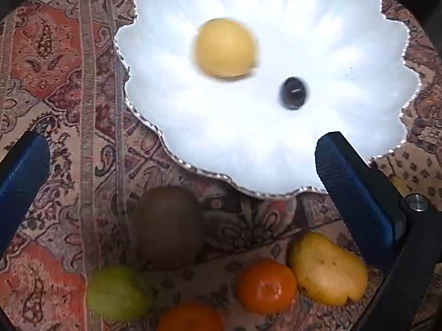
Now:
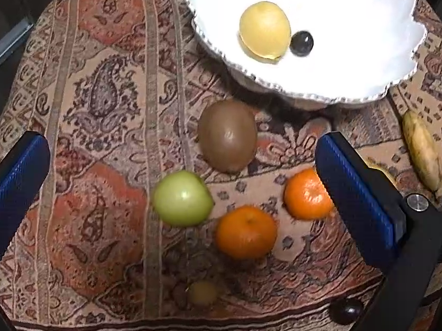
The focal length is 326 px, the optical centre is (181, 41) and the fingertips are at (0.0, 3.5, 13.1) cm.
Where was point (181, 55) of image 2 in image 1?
[121, 113]
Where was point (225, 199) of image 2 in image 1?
[170, 287]
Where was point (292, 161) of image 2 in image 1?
[248, 244]
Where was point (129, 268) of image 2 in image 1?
out of view
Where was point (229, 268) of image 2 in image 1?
out of view
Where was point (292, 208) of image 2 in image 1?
[244, 300]
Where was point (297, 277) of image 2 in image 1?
out of view
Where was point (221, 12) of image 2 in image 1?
[168, 63]
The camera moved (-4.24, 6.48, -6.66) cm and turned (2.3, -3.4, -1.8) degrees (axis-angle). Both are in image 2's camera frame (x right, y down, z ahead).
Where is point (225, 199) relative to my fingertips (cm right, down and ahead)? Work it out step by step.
Same point in image 1: (170, 287)
Lens distortion: too large to triangulate
Depth by eye: about 26.4 cm
Right of the camera: about 3.9 cm
Down from the camera: about 14.0 cm
From the fingertips = (right, down, depth) - fingertips = (3.9, 14.0, 26.4) - (0.0, 3.5, 13.1) = (3.9, 10.5, 13.3) cm
Between the fingers? no
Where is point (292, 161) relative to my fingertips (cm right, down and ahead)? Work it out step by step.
Same point in image 1: (248, 244)
Lens distortion: too large to triangulate
Depth by eye: about 28.4 cm
Right of the camera: about 10.6 cm
Down from the camera: about 11.4 cm
From the fingertips = (right, down, depth) - fingertips = (10.6, 11.4, 28.4) - (0.0, 3.5, 13.1) = (10.6, 7.9, 15.3) cm
Between the fingers? no
